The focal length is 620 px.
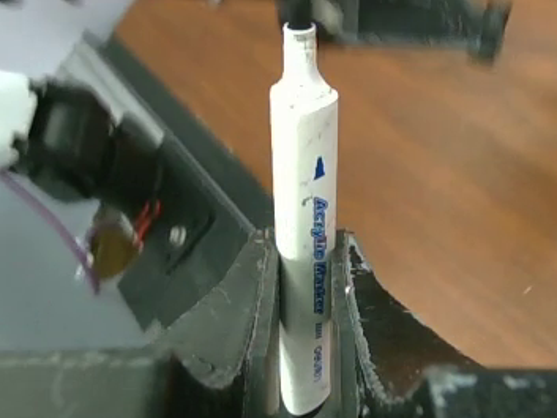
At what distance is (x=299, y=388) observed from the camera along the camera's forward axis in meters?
0.149

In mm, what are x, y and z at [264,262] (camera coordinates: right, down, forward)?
(-3, 10, 119)

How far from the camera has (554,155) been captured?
378 millimetres

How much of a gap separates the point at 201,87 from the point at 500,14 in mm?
384

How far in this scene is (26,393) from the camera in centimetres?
3.4

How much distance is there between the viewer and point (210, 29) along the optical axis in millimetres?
638

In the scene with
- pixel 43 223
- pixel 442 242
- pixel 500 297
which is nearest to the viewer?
pixel 500 297

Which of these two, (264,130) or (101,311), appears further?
(101,311)

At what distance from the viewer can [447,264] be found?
0.400 meters

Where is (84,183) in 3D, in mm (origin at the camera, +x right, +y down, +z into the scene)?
(-158, -21, 514)

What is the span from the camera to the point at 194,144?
595 millimetres

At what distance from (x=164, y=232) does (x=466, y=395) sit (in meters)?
0.543

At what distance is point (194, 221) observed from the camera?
54.5 centimetres

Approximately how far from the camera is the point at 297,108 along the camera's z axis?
111 millimetres

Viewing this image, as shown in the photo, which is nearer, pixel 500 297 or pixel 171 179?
pixel 500 297

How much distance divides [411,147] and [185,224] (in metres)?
0.215

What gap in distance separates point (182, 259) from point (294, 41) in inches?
17.84

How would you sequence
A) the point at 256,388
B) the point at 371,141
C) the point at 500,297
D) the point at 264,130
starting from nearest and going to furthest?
1. the point at 256,388
2. the point at 500,297
3. the point at 371,141
4. the point at 264,130

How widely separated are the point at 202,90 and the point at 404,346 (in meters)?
0.557

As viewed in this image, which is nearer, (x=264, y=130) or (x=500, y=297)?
(x=500, y=297)

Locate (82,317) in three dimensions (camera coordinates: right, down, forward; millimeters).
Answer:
(-184, 102, 603)

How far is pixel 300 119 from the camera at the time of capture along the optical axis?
11.1cm

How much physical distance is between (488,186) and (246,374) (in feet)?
1.169
